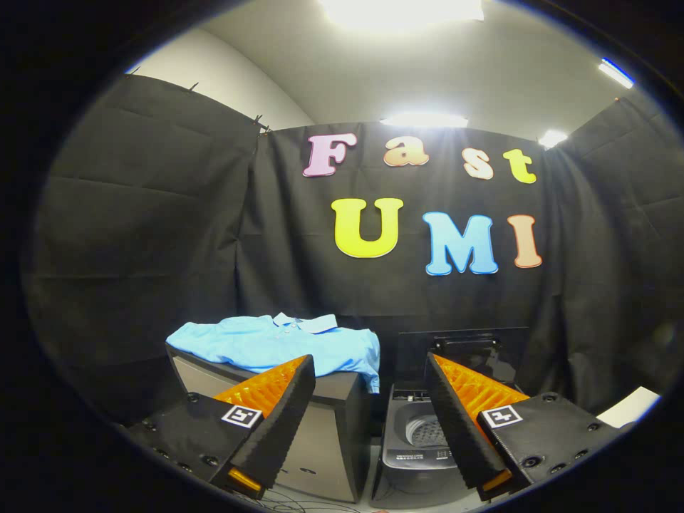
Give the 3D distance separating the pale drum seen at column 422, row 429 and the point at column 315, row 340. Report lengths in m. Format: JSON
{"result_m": 0.422}
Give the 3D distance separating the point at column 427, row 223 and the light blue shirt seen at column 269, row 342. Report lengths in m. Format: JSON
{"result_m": 0.827}
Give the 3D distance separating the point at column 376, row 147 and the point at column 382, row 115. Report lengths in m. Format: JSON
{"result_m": 1.466}
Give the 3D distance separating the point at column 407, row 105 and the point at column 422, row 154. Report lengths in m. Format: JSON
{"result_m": 1.422}
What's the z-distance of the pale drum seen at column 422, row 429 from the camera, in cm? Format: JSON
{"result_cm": 40.3}
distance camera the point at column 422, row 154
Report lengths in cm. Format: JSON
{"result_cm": 103.2}
